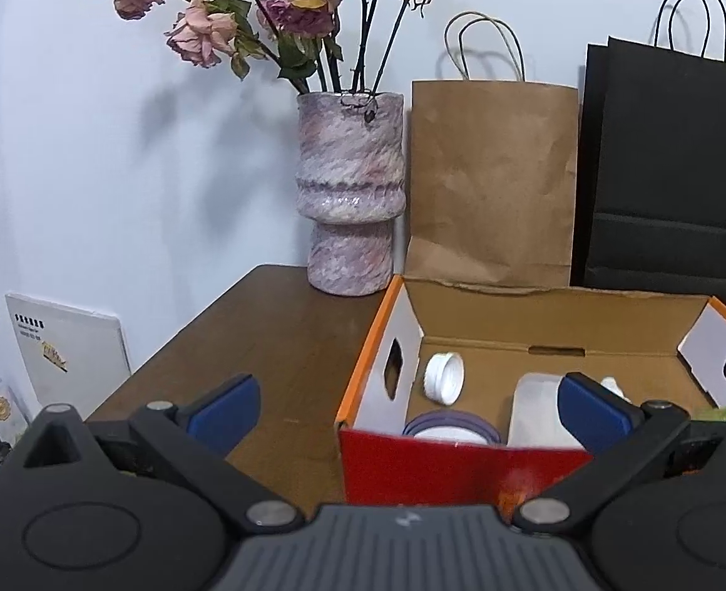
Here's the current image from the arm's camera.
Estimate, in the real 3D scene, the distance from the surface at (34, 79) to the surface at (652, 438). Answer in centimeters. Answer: About 105.3cm, straight-line.
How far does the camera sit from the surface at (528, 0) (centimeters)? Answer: 48.4cm, roughly.
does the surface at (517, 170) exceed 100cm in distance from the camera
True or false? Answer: False.
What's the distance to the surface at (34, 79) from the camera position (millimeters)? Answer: Maybe 693mm.
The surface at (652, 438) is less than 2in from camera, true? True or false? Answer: False.
